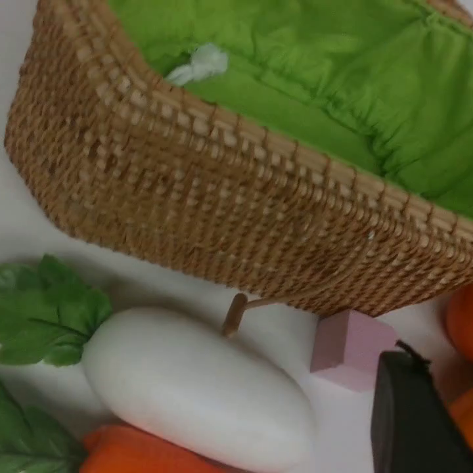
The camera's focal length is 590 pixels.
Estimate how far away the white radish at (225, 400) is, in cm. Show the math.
True size ≈ 12.2 cm
Opposite edges: (91, 339), (313, 440)
Apparent size = sqrt((313 - 91)^2 + (440 - 339)^2) = 244 px
Depth = focal length * true size / apparent size = 590 * 12.2 / 244 = 29.5 cm
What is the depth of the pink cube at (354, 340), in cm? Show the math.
True size ≈ 4.5 cm
Opposite edges: (336, 383), (365, 315)
Apparent size = sqrt((365 - 336)^2 + (383 - 315)^2) = 74 px
Depth = focal length * true size / apparent size = 590 * 4.5 / 74 = 35.9 cm
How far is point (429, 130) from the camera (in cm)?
39.7
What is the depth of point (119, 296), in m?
0.32
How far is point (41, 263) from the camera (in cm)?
27.9
